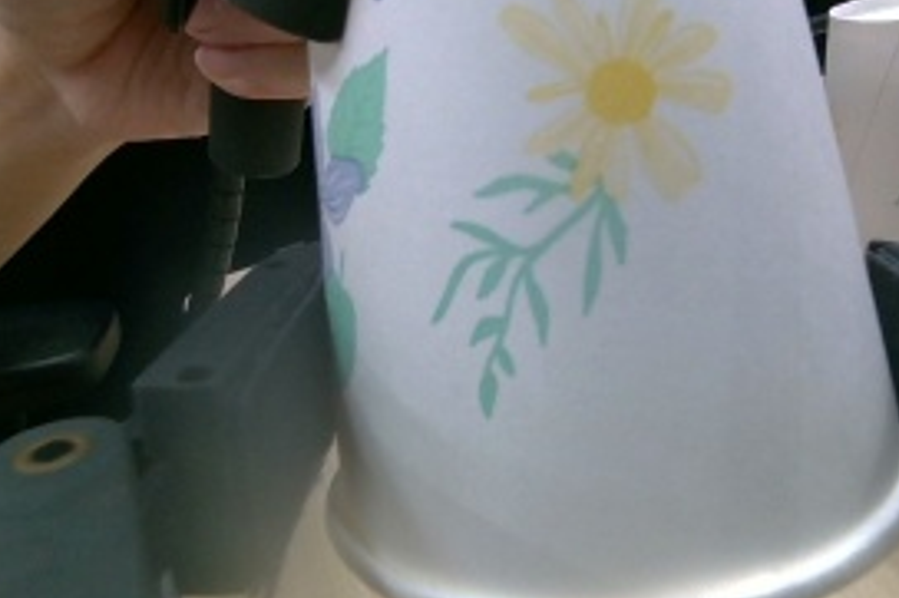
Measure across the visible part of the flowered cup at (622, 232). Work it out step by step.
True span ≈ 5.1 cm
Endpoints: (326, 244), (851, 223)
Span in the image = √((851 − 326)² + (244 − 223)²) = 525 px
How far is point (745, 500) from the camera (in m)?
0.062
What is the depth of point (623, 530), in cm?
6.0
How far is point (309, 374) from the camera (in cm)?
7.7
